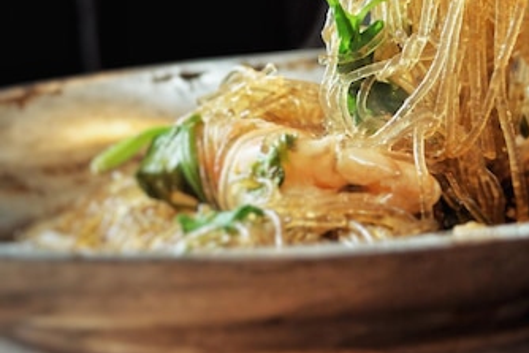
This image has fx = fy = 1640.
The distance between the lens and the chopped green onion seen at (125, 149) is 54 cm.
